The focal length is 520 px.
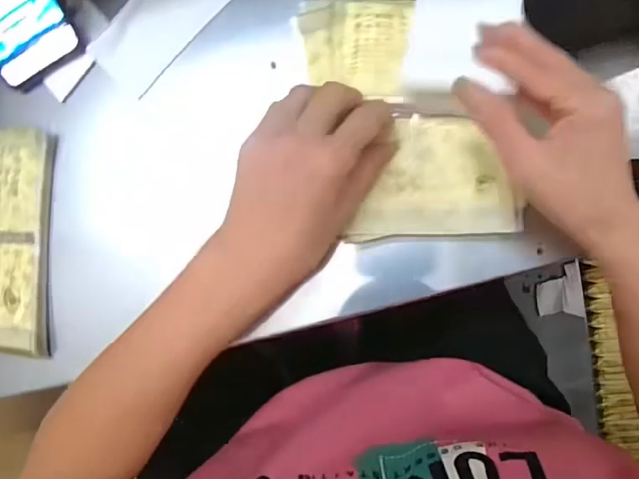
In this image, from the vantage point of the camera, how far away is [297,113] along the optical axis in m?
0.282

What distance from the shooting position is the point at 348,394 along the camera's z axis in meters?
0.359

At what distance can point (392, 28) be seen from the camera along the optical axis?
0.313 m

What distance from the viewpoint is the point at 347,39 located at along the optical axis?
32.1cm

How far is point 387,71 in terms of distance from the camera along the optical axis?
1.028 ft

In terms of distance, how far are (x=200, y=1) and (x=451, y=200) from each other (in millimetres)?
230

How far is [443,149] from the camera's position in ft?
1.051

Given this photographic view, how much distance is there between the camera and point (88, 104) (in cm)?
35.1

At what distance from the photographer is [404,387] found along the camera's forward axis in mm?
359

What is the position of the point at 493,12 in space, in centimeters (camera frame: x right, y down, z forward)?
(10.3, -14.6, 29.2)

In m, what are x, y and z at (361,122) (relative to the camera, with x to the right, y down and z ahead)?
(0.022, -0.065, 0.285)

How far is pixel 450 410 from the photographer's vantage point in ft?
1.059

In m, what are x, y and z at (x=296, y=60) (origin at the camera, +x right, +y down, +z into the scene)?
(-0.019, -0.120, 0.336)
